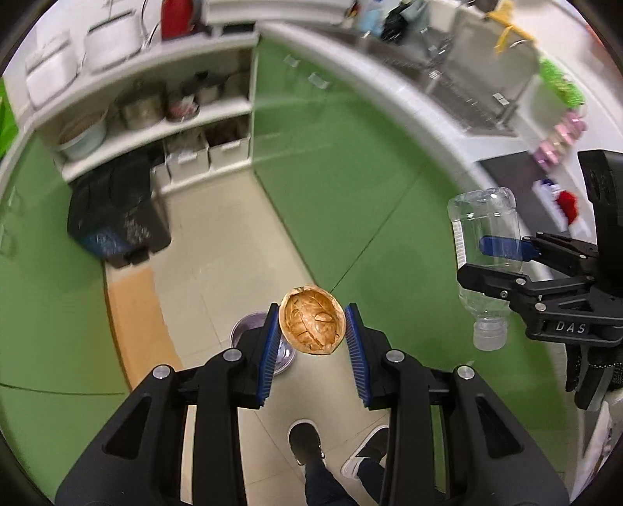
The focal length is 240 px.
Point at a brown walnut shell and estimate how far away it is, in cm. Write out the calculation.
Position in the image: (312, 320)
Endpoints: (312, 285), (312, 354)
Apparent size = 354 - 285 = 69 px
True size ≈ 3.5 cm
Distance from the camera = focal length × true size / apparent size = 240 × 3.5 / 69 = 12.2 cm
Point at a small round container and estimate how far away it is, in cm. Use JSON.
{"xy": [254, 320], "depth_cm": 79.2}
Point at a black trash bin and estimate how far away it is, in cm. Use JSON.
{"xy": [117, 218], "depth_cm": 65.3}
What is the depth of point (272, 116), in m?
0.758
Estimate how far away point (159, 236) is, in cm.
90.3
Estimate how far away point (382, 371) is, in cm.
7.1
